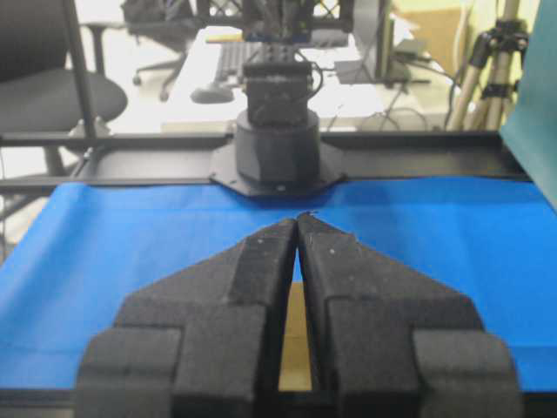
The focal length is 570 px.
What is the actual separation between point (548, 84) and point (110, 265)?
1.584 ft

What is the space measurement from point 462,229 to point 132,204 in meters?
0.364

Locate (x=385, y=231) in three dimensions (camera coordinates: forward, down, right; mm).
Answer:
(571, 15, 112)

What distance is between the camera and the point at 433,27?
2.469 m

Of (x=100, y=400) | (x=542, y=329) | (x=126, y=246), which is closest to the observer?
(x=100, y=400)

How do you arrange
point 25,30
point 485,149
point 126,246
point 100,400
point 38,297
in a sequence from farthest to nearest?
1. point 25,30
2. point 485,149
3. point 126,246
4. point 38,297
5. point 100,400

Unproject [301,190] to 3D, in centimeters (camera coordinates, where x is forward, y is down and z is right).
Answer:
(64.1, -3.0, 3.0)

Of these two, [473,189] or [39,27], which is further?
[39,27]

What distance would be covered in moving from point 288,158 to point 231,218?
9.2 centimetres

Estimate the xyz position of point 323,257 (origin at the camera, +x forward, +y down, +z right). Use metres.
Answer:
(0.119, 0.009, 0.010)

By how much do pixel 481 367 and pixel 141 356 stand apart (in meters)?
0.048

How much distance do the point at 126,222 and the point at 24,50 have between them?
1.685 m

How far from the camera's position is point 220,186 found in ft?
2.235

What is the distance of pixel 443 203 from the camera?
2.026 feet

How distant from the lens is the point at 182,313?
0.086 m

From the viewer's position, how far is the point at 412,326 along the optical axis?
0.085 meters

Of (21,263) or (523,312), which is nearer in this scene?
(523,312)

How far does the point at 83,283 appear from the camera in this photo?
0.525m

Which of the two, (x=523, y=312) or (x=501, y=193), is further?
(x=501, y=193)

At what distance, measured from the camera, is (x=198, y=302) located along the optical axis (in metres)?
0.090

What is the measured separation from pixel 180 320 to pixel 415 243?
49.1 centimetres

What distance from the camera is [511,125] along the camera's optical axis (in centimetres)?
69.3

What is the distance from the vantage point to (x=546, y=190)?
609 millimetres
